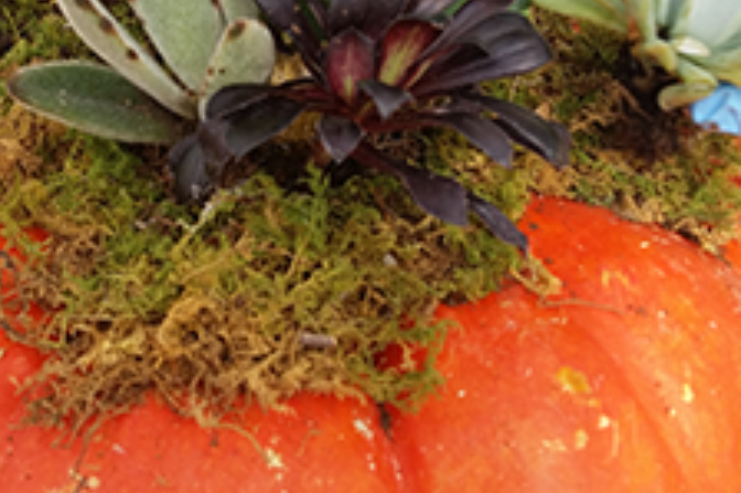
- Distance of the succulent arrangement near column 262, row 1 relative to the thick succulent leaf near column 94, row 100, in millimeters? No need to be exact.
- About 79 mm
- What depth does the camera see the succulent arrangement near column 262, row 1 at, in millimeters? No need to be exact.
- About 630 mm
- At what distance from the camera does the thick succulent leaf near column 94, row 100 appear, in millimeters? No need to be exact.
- About 671 mm
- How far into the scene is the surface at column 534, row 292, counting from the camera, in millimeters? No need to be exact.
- About 672 mm
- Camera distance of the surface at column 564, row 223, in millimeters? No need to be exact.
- About 703 mm
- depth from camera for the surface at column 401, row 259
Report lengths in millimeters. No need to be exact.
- About 673 mm
